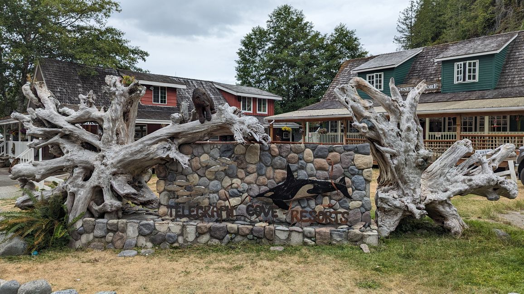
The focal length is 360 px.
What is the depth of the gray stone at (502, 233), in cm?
603.5
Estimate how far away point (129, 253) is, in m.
5.68
